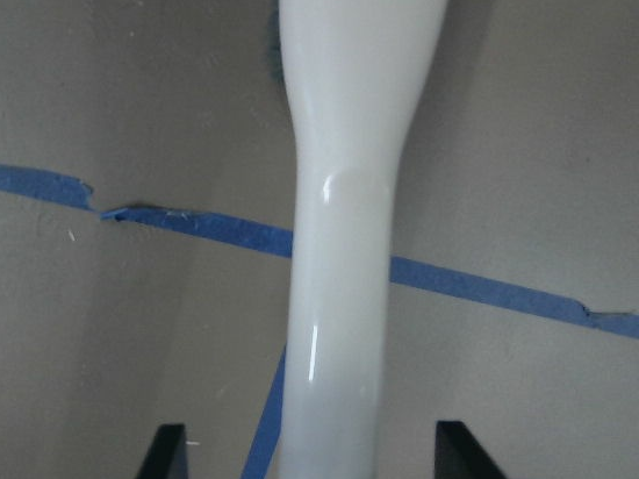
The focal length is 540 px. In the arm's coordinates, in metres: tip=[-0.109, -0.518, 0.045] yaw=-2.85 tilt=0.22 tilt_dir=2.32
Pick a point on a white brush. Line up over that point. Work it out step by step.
White brush: pixel (358, 29)
Spot straight below the gripper: (288, 367)
Offset right in the picture ~ 0.008 m
Offset up in the picture ~ 0.114 m
Picture right, in the arm's axes = (cos(yaw), sin(yaw)) = (cos(-2.85), sin(-2.85)) = (-0.958, -0.287)
Picture up, in the arm's axes = (-sin(yaw), cos(yaw)) = (0.287, -0.958)
Move = offset right * picture right + offset up * picture up = 0.008 * (-0.958, -0.287) + 0.114 * (0.287, -0.958) = (0.025, -0.112) m
New position = tip + move = (-0.109, -0.518) + (0.025, -0.112) = (-0.084, -0.630) m
Distance to move = sqrt(0.025**2 + (-0.112)**2) = 0.115 m
Lined up before moving (within 0.02 m)? 0.115 >= 0.02, so no
